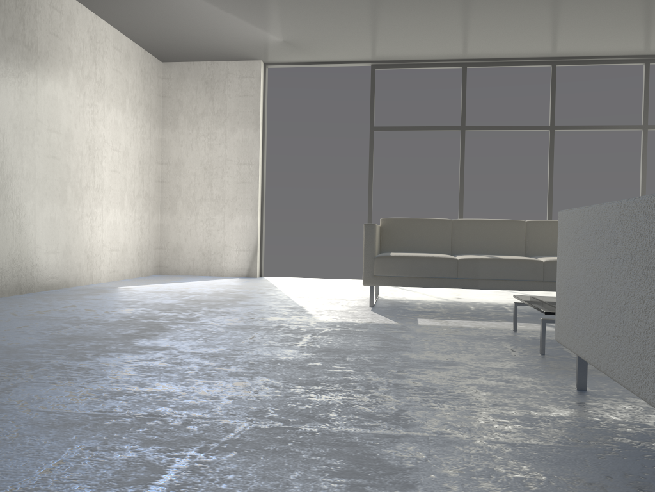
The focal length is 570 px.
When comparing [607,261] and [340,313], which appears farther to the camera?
[340,313]

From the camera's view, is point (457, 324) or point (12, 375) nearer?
point (12, 375)

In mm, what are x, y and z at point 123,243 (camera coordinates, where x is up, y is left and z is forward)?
(23, 2110, 5875)

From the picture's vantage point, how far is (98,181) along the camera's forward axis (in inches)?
211

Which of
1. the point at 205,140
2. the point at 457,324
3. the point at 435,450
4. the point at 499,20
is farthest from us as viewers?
the point at 205,140

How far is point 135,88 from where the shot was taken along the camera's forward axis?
6039mm

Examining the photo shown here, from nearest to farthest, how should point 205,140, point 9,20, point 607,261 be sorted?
point 607,261
point 9,20
point 205,140

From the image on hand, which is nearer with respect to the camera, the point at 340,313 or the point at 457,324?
the point at 457,324

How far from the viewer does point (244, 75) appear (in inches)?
258

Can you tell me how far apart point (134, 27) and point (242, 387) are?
483 centimetres

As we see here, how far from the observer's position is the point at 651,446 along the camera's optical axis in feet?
4.49

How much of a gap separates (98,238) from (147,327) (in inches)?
109

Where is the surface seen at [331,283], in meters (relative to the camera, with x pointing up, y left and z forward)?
(-0.40, -0.04, 5.99)

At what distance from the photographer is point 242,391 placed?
178cm

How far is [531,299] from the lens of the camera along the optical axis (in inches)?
115

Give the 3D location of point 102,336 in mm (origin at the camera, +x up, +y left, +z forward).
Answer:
(-424, 1060, 2675)

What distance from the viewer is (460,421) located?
1.53m

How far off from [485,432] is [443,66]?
5621 millimetres

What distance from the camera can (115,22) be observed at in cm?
543

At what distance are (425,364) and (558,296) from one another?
59 cm

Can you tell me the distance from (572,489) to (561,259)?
0.89 metres

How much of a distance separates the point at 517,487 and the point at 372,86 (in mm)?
5860

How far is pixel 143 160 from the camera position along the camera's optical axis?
6268 millimetres
